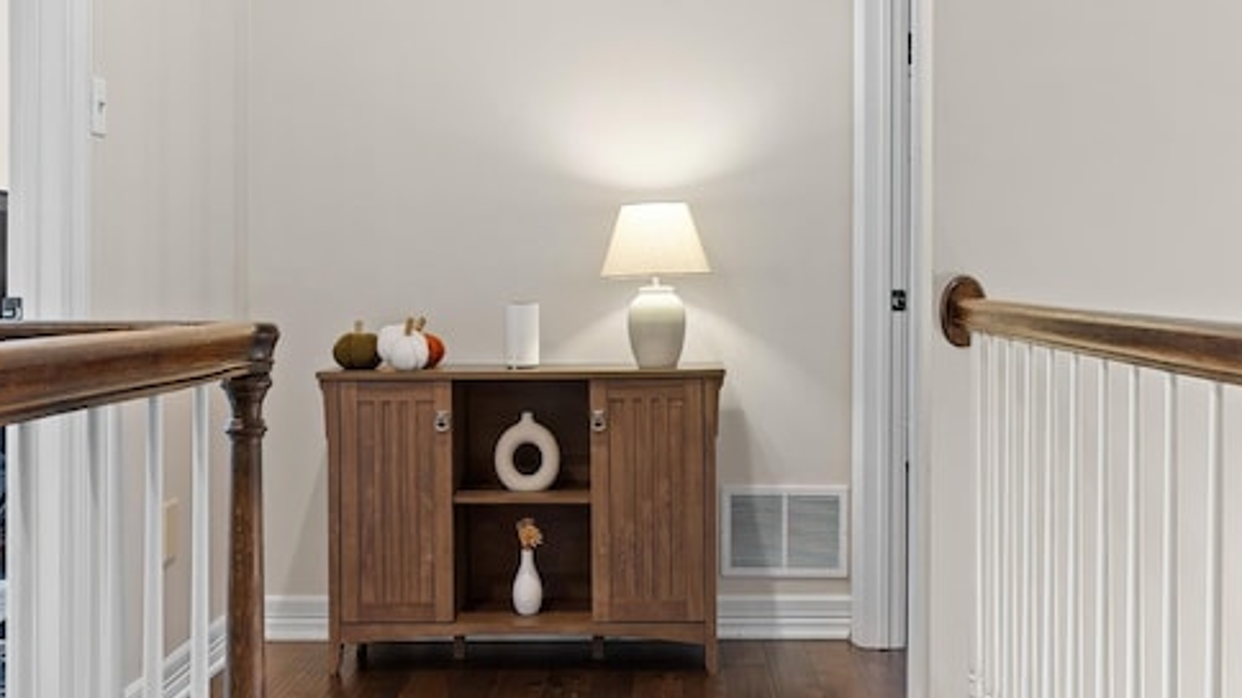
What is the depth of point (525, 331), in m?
3.75
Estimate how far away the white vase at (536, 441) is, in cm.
373.4
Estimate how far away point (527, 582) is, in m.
3.68
